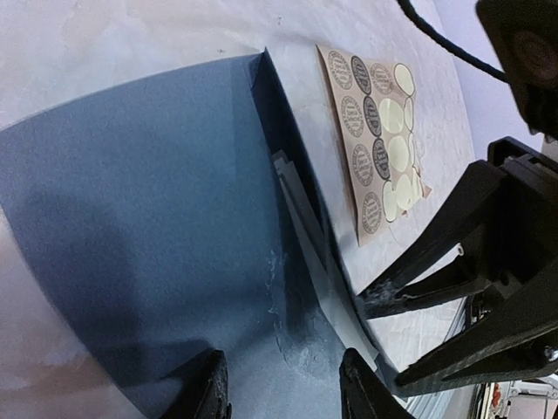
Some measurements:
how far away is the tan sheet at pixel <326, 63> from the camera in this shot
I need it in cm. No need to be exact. 15 cm
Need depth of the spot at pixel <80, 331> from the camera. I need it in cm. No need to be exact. 7 cm
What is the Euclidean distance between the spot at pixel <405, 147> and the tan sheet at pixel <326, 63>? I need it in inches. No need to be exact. 4 in
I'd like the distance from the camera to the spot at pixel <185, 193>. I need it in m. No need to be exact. 0.09 m
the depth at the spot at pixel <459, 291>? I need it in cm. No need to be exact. 12 cm
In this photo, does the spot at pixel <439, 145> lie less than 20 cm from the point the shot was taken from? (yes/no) No
